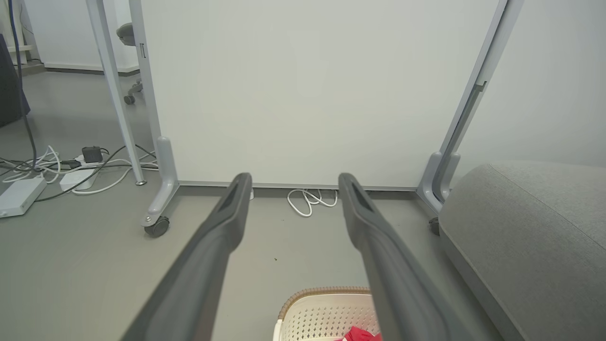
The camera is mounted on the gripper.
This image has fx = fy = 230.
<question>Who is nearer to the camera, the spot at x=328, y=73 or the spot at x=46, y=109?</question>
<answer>The spot at x=328, y=73, by the look of it.</answer>
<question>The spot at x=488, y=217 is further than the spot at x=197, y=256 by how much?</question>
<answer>By about 45.8 cm.</answer>
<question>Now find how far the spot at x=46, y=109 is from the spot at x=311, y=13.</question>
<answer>My estimate is 200.3 cm.</answer>
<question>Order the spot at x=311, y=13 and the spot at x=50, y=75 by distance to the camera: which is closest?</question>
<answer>Closer: the spot at x=311, y=13</answer>
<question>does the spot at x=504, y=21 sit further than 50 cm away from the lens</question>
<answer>yes</answer>
